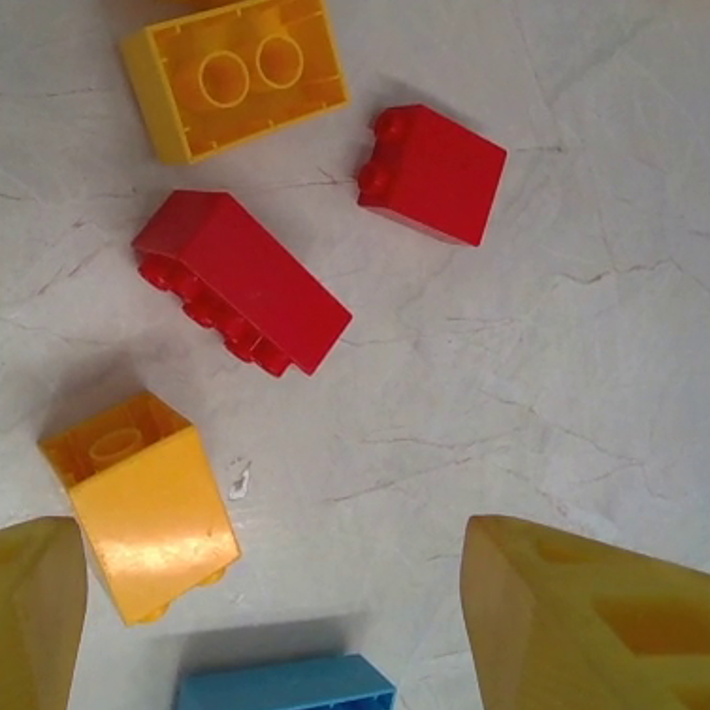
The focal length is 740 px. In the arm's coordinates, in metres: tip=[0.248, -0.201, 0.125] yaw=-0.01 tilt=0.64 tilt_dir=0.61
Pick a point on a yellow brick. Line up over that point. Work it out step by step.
Yellow brick: at (228, 76)
Spot straight below the gripper: (46, 383)
Error right in the image: about 0.040 m
Error up in the image: about 0.074 m
Image right, in the arm's axes = (cos(yaw), sin(yaw)) = (cos(-0.01), sin(-0.01)) = (1.000, -0.010)
Image up, in the arm's axes = (-sin(yaw), cos(yaw)) = (0.010, 1.000)
Move = error right * image right + error up * image up = 0.040 * (1.000, -0.010) + 0.074 * (0.010, 1.000) = (0.041, 0.074) m
Target = tip + move = (0.248, -0.201) + (0.041, 0.074) = (0.289, -0.127) m
Length of the move = sqrt(0.041^2 + 0.074^2) = 0.085 m
Lined up already (within 0.02 m)? 0.085 >= 0.02, so no
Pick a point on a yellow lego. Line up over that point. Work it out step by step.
Yellow lego: at (132, 467)
Spot straight below the gripper: (46, 383)
Error right in the image: about 0.010 m
Error up in the image: about -0.014 m
Image right, in the arm's axes = (cos(yaw), sin(yaw)) = (cos(-0.01), sin(-0.01)) = (1.000, -0.010)
Image up, in the arm's axes = (-sin(yaw), cos(yaw)) = (0.010, 1.000)
Move = error right * image right + error up * image up = 0.010 * (1.000, -0.010) + (-0.014) * (0.010, 1.000) = (0.010, -0.014) m
Target = tip + move = (0.248, -0.201) + (0.010, -0.014) = (0.258, -0.215) m
Length of the move = sqrt(0.010^2 + (-0.014)^2) = 0.017 m
Lined up already (within 0.02 m)? 0.017 < 0.02, so yes
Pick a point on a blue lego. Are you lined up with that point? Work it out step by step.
Blue lego: at (321, 690)
Spot straight below the gripper: (46, 383)
Error right in the image: about 0.071 m
Error up in the image: about -0.098 m
Image right, in the arm's axes = (cos(yaw), sin(yaw)) = (cos(-0.01), sin(-0.01)) = (1.000, -0.010)
Image up, in the arm's axes = (-sin(yaw), cos(yaw)) = (0.010, 1.000)
Move = error right * image right + error up * image up = 0.071 * (1.000, -0.010) + (-0.098) * (0.010, 1.000) = (0.070, -0.099) m
Target = tip + move = (0.248, -0.201) + (0.070, -0.099) = (0.318, -0.300) m
Length of the move = sqrt(0.070^2 + (-0.099)^2) = 0.121 m
Lined up (within 0.02 m)? 0.121 >= 0.02, so no
